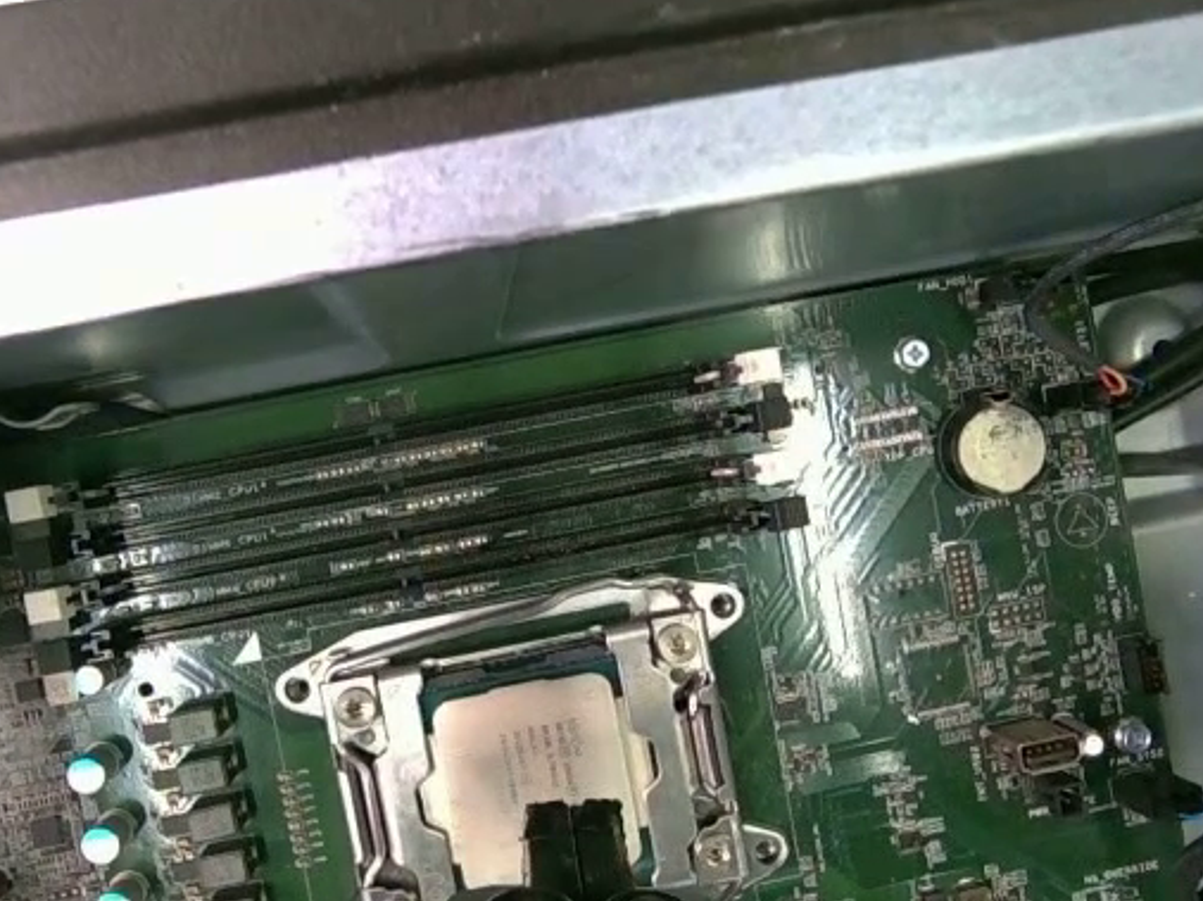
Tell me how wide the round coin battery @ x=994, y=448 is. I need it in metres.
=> roughly 0.023 m
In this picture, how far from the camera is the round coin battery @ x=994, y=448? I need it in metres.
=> 0.207 m or so.
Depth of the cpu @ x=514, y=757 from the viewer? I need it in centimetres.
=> Approximately 20.0 cm.
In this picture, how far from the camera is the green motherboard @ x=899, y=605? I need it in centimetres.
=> It's 21.2 cm away.
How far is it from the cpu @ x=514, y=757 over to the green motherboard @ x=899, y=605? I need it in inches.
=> About 3.7 in apart.
